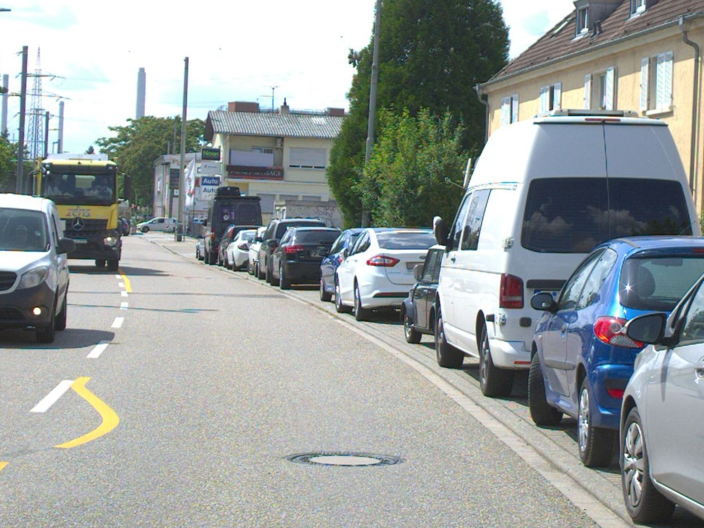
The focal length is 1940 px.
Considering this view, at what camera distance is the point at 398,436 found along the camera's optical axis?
45.1ft

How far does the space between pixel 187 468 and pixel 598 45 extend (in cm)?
4517

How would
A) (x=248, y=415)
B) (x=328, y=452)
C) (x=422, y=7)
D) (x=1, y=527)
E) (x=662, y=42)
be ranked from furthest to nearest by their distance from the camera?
1. (x=422, y=7)
2. (x=662, y=42)
3. (x=248, y=415)
4. (x=328, y=452)
5. (x=1, y=527)

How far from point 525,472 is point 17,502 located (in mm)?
3350

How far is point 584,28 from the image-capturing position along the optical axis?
6241cm

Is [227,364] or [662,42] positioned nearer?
[227,364]

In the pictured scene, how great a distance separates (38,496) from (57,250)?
13319 millimetres

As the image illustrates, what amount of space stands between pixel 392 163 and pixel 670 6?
80.8 ft

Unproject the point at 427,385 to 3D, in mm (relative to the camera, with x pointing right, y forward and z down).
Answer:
(701, 18085, 1123)

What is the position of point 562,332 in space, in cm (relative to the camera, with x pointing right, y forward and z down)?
(150, 1386, 49)

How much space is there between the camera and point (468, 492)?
11022mm

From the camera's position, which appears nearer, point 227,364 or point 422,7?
point 227,364

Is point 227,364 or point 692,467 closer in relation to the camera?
point 692,467

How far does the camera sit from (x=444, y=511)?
33.8 ft

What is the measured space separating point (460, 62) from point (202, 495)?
226 feet

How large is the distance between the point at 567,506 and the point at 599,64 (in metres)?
45.0

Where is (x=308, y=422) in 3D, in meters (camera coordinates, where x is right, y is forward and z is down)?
(-0.33, 14.67, 1.19)

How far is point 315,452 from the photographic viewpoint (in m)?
12.8

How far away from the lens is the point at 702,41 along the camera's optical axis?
45.4 metres

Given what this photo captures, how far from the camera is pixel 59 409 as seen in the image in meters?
15.1

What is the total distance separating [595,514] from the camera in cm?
1034

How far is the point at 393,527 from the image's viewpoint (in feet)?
32.0

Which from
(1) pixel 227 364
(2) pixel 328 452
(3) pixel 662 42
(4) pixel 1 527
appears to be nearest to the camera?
(4) pixel 1 527
